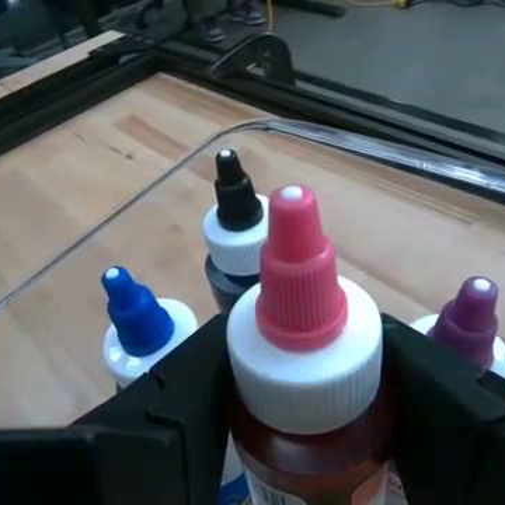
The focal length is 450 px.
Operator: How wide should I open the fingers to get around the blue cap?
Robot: 1 cm
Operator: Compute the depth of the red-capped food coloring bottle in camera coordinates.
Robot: 7 cm
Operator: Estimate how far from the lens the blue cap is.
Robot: 11 cm
